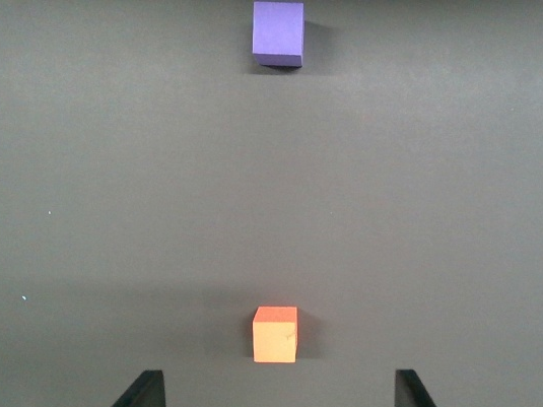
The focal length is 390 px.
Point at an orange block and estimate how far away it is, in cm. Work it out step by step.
Location: (275, 335)
Edge pixels: (275, 307), (275, 362)
Size in pixels = 362 - 307 = 55 px
Real size ≈ 8.2 cm
Depth = focal length * real size / size in pixels = 390 * 8.2 / 55 = 58.1 cm
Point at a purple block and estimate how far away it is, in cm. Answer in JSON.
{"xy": [277, 32], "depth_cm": 47.9}
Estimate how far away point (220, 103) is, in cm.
55.1
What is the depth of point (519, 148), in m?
0.548
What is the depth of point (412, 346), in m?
0.613
